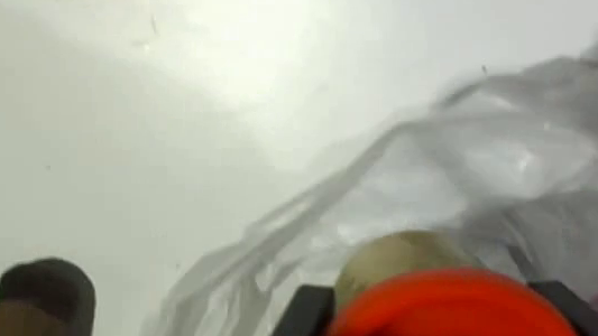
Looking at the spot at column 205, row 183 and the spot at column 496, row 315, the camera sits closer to the spot at column 496, row 315.
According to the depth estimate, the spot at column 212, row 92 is 32.0 cm from the camera.
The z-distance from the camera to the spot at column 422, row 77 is 30.5 cm.
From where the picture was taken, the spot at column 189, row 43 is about 31.9 cm away.
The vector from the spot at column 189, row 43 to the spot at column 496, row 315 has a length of 21.0 cm.
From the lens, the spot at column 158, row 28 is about 32.0 cm away.
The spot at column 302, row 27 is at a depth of 31.0 cm.
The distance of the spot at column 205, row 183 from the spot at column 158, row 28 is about 6.3 cm.
